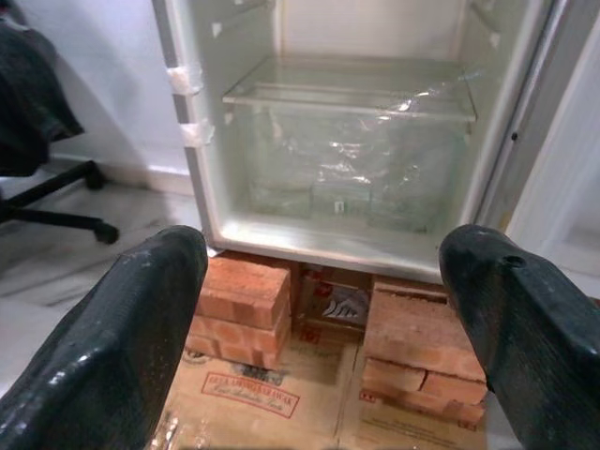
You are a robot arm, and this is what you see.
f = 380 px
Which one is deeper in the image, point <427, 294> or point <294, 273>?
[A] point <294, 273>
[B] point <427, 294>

[A]

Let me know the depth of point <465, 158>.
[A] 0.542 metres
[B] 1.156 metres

[A]

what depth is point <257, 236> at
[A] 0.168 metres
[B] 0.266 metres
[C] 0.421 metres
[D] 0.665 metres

[D]

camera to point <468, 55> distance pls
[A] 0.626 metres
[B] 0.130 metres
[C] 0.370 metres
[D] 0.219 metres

[A]

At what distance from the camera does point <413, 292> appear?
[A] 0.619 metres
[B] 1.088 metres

[A]

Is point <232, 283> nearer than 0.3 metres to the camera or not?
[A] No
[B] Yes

[A]

